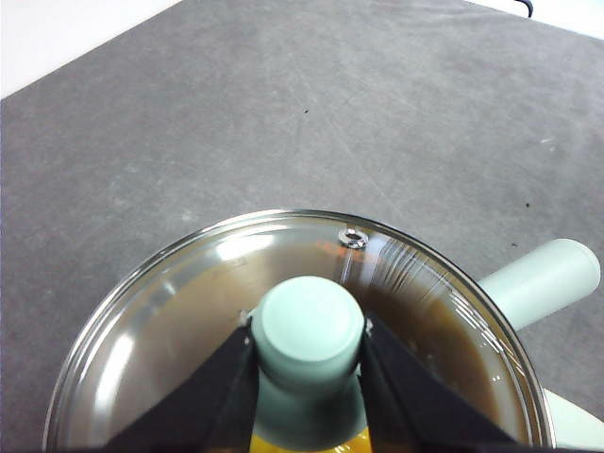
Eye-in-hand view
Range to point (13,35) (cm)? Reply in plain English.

Measured from the camera, point (13,35) is 45.9 centimeters away.

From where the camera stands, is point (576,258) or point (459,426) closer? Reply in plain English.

Comparing point (576,258) with point (459,426), the nearer to the camera is point (459,426).

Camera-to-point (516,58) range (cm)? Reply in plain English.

Along the camera's viewing axis, point (516,58) is 55.5 centimeters out.

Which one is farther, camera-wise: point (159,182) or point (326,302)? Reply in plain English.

When point (159,182) and point (326,302) are compared by camera distance, the farther is point (159,182).

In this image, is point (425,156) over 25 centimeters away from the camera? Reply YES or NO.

YES.

